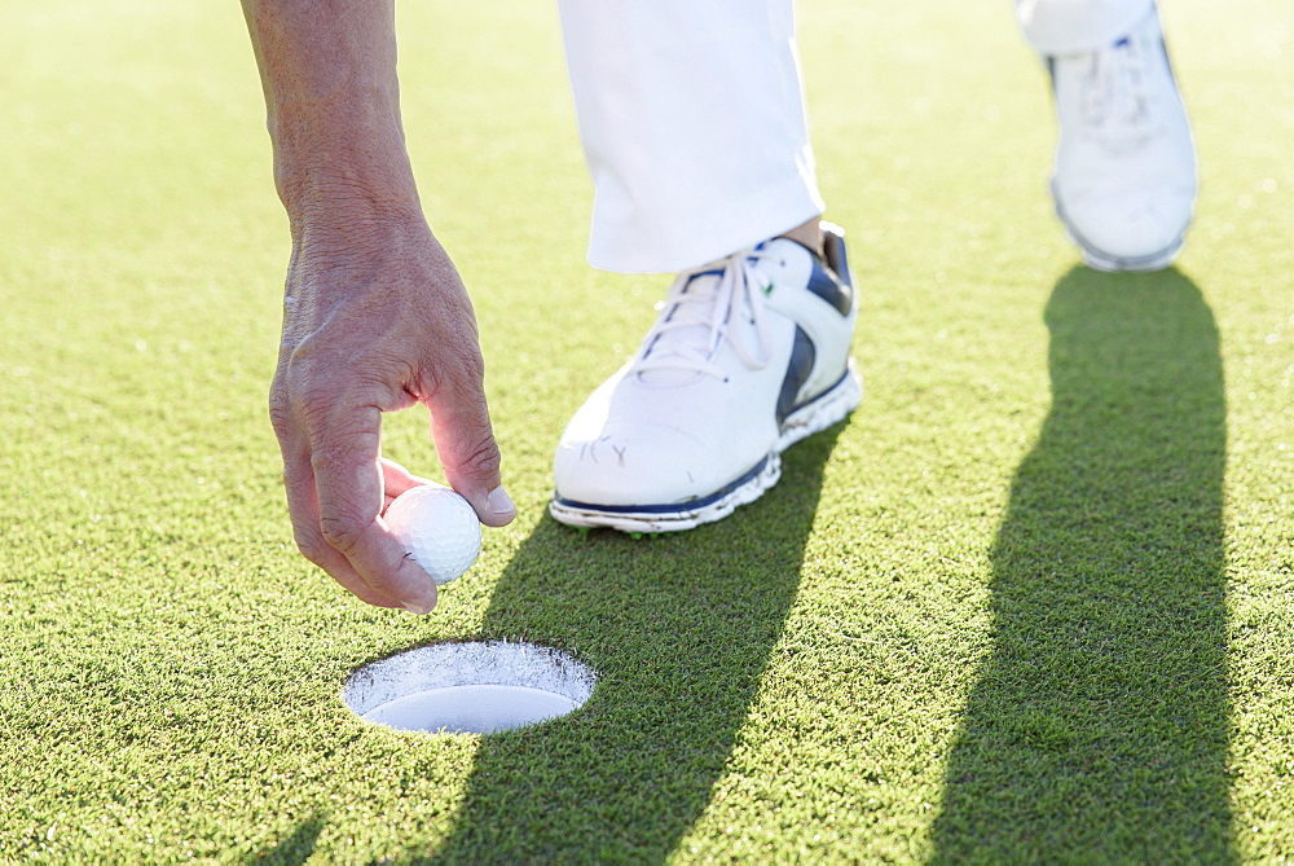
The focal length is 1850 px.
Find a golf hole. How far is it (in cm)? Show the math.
Position in the image: (469, 688)
Opposite edges: (342, 695), (595, 680)
Span in the image = √((595 - 342)² + (695 - 680)²) = 253 px
Real span ≈ 11.1 cm
Distance from the camera = focal length × real span / span in the image = 1850 × 11.1 / 253 = 81.2 cm
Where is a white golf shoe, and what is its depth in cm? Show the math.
Position in the image: (714, 394)
Opposite edges: (577, 526), (846, 264)
Span in the image = √((846 - 577)² + (526 - 264)²) = 376 px
Real span ≈ 19.1 cm
Distance from the camera = focal length × real span / span in the image = 1850 × 19.1 / 376 = 94.0 cm
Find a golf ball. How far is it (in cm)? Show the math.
Position in the image: (436, 530)
Opposite edges: (404, 492), (467, 568)
Span in the image = √((467 - 404)² + (568 - 492)²) = 99 px
Real span ≈ 4.1 cm
Distance from the camera = focal length × real span / span in the image = 1850 × 4.1 / 99 = 76.6 cm
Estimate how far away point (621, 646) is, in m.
0.81
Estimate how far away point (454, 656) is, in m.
0.82
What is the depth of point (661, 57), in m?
0.89
